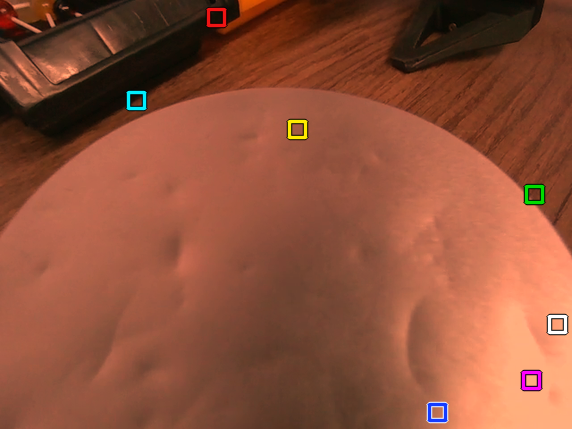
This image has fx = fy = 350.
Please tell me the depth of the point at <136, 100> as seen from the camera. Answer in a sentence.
The point at <136, 100> appears at a camera distance of 180 mm.
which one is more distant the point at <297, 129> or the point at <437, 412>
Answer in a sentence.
Measured from the camera, the farther of the point at <297, 129> and the point at <437, 412> is the point at <297, 129>.
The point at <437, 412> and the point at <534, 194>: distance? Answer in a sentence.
The Euclidean distance from the point at <437, 412> to the point at <534, 194> measures 149 mm.
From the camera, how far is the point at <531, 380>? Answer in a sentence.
The point at <531, 380> appears at a camera distance of 37 mm.
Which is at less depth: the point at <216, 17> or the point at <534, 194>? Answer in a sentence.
Comparing the point at <216, 17> with the point at <534, 194>, the nearer to the camera is the point at <534, 194>.
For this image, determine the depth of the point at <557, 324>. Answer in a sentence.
Seen from the camera, the point at <557, 324> lies at a depth of 41 mm.
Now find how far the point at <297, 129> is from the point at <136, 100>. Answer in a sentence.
The distance from the point at <136, 100> to the point at <297, 129> is 151 mm.
